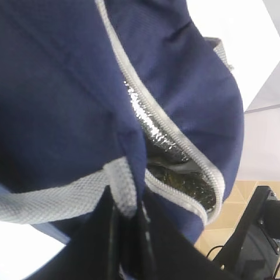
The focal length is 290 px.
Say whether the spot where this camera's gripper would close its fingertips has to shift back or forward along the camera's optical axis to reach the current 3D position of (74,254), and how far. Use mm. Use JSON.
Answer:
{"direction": "back", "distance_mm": 50}

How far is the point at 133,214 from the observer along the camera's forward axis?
0.321 feet

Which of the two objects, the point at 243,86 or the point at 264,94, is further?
the point at 264,94

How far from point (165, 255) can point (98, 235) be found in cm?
2.0

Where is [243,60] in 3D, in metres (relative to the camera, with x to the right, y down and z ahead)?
(0.205, -0.158, 0.585)

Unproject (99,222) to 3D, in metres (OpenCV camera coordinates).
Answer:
(-0.012, 0.025, 0.087)

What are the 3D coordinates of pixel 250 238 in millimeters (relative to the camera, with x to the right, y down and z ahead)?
(197, 177, 541)

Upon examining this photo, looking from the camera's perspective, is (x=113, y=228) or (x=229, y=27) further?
(x=229, y=27)

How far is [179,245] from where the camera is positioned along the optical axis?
0.252 feet

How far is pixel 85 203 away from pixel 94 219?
0.072 ft

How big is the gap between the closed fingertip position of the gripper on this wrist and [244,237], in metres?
0.480

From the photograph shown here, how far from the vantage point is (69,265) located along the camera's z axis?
66mm

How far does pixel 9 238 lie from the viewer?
0.917ft

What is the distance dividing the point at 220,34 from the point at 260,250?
0.407 m

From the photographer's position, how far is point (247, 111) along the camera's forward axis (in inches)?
39.75

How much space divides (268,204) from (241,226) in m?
0.073

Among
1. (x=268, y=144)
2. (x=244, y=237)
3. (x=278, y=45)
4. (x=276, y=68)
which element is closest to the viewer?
(x=244, y=237)

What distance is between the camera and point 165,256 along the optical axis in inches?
2.81

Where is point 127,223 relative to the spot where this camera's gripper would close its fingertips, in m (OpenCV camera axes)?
(0.001, 0.000, -0.023)

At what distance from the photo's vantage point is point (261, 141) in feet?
3.575

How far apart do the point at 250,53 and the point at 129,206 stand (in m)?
0.589

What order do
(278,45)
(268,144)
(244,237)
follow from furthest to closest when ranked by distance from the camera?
(268,144) → (278,45) → (244,237)

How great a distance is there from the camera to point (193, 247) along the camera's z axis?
0.076 meters

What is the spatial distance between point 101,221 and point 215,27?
529mm

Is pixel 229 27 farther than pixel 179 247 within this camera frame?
Yes

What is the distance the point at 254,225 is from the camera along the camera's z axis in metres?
0.548

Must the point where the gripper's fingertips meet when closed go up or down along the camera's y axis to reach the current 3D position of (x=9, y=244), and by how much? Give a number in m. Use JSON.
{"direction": "down", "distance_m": 0.074}
